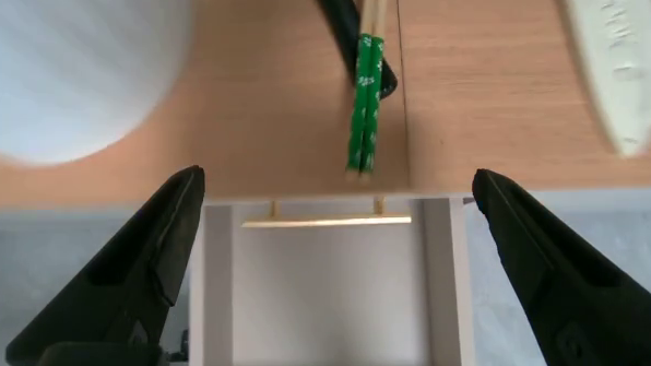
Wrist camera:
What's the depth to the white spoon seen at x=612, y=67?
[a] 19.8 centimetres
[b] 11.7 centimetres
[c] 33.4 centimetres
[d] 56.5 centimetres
a
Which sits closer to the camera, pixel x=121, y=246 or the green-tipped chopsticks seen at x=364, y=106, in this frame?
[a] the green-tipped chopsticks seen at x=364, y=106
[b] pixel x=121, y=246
b
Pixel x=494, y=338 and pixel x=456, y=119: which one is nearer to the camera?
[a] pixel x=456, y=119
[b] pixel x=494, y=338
a
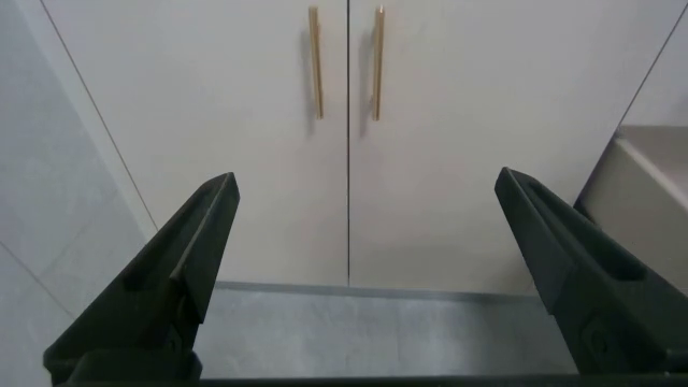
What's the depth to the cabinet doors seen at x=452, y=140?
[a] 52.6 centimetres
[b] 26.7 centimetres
a
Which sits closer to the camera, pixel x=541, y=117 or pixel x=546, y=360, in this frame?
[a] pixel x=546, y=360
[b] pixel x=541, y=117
b
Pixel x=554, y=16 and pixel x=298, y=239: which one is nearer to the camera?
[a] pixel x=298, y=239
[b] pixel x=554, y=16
b
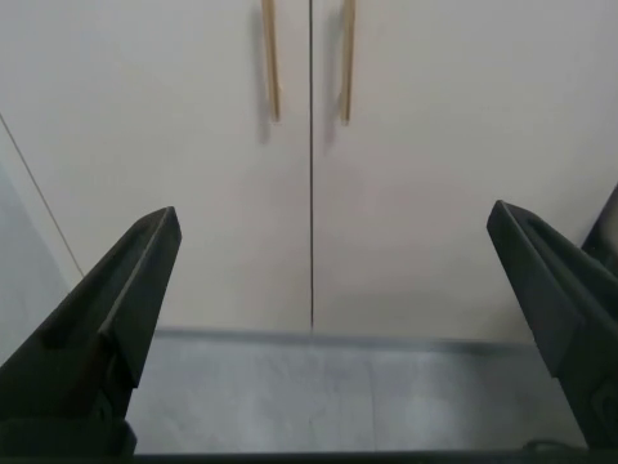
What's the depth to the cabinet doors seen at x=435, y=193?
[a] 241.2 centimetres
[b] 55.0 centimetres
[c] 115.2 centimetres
b
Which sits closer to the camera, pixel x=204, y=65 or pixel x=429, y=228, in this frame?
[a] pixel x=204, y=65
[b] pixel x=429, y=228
a
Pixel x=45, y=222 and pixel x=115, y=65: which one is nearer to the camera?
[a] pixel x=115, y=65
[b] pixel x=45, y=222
a
